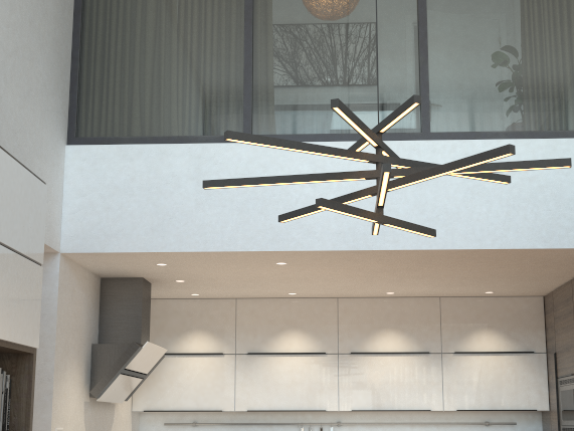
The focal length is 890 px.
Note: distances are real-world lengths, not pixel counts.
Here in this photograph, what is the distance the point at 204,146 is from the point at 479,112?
176 cm

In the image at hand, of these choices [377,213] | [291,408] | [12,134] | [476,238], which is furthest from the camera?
[291,408]

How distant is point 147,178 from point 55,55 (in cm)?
93

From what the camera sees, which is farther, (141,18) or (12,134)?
(141,18)

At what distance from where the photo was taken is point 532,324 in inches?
289

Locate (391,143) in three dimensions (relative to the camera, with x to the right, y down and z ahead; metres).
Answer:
(0.66, -0.45, 5.62)

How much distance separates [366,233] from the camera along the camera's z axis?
5.49 meters

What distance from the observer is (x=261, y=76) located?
5.82 m

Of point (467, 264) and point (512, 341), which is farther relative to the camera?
point (512, 341)

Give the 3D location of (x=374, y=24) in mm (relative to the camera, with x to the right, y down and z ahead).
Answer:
(571, -1242, 5855)

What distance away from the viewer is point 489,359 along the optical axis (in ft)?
24.0

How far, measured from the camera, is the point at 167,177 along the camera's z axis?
565 cm

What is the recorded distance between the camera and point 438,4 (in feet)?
19.2

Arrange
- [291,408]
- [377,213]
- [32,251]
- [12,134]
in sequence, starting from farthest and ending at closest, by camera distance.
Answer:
1. [291,408]
2. [12,134]
3. [32,251]
4. [377,213]

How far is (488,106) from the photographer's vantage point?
5.68 meters

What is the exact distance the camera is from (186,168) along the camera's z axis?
5652mm

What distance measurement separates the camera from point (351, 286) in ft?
22.7

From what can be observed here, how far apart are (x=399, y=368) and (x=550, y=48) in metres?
2.93

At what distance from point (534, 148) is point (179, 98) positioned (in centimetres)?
228

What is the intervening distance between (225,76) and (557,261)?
249cm

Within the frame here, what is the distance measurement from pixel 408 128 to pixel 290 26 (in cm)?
103

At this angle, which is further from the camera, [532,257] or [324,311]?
[324,311]

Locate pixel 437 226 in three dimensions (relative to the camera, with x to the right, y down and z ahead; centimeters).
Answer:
(93, 7, 548)
